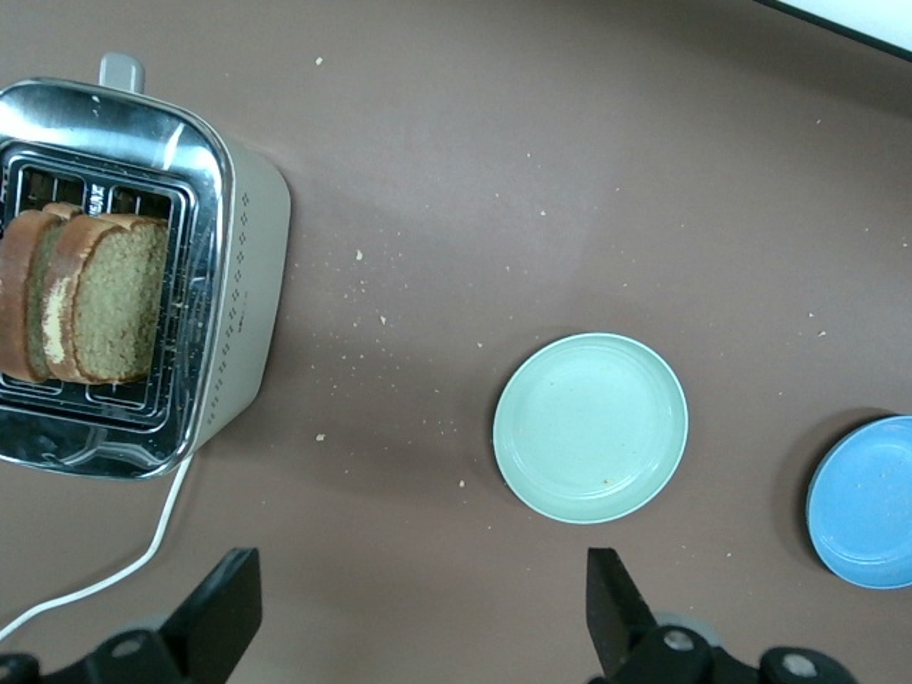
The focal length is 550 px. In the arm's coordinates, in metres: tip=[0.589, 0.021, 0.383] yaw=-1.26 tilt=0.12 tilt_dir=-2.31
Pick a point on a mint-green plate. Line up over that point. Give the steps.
Mint-green plate: at (590, 426)
Going straight down, the gripper lands at: (426, 337)
Offset right in the picture ≈ 0.165 m
Offset up in the picture ≈ -0.097 m
Picture right, in the arm's axes = (cos(yaw), sin(yaw)) = (cos(-1.26), sin(-1.26)) = (0.306, -0.952)
Picture up, in the arm's axes = (-sin(yaw), cos(yaw)) = (0.952, 0.306)
Move = offset right × picture right + offset up × picture up = 0.165 × (0.306, -0.952) + (-0.097) × (0.952, 0.306) = (-0.042, -0.187) m
Target = tip + move = (0.589, 0.021) + (-0.042, -0.187) = (0.547, -0.166) m
Distance to move = √((-0.042)² + (-0.187)²) = 0.192 m
Lined up to begin with (within 0.02 m)? 0.192 ≥ 0.02, so no
